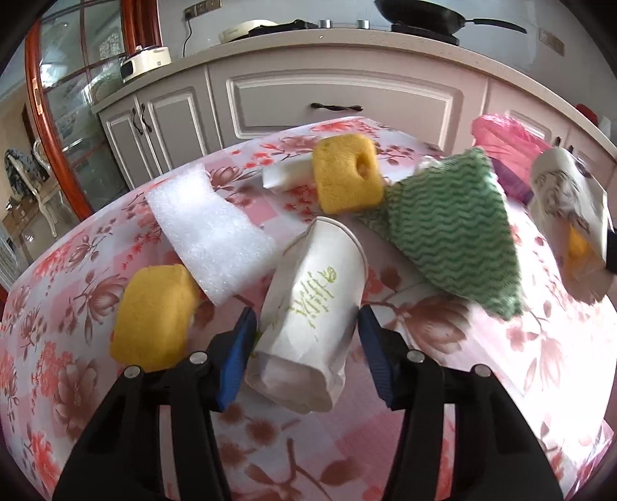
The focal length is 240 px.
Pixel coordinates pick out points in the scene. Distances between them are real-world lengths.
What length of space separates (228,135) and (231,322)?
69.6 centimetres

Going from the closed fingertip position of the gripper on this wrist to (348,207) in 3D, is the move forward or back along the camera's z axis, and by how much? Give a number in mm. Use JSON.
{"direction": "forward", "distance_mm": 53}

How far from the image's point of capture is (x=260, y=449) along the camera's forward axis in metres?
0.089

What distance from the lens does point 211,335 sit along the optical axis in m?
0.135

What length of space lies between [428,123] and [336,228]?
1.734ft

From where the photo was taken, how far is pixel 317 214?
0.206m

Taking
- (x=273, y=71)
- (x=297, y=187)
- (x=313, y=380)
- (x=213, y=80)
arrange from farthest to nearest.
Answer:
(x=213, y=80)
(x=273, y=71)
(x=297, y=187)
(x=313, y=380)

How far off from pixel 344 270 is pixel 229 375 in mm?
75

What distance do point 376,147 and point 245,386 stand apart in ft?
1.064

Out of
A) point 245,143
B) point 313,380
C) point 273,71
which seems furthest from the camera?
point 273,71

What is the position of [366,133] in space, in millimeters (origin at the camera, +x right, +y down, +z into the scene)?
(97, -196, 345)

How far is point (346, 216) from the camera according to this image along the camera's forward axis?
0.203 meters

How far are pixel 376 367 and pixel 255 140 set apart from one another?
0.357 meters

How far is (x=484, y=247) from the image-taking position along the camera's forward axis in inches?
4.41

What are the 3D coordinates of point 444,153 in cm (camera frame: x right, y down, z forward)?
(21.1, -15.4, 30.0)

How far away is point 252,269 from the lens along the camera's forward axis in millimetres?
132

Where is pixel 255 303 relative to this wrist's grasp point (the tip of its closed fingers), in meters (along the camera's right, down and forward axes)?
(-0.033, -0.002, 0.019)

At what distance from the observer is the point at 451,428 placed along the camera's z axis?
8.6 centimetres

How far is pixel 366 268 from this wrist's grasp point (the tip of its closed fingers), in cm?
4.5

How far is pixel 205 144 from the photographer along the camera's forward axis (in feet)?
2.314

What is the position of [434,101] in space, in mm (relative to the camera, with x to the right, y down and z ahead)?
(299, -359, 416)

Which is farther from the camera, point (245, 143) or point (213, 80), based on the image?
point (213, 80)

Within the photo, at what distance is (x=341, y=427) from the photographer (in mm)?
97

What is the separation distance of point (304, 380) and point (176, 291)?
0.285 feet

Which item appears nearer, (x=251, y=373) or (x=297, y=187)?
(x=251, y=373)

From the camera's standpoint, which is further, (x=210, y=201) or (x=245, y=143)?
(x=245, y=143)

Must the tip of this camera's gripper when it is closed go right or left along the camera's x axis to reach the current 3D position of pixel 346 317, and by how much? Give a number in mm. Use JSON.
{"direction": "right", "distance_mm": 19}
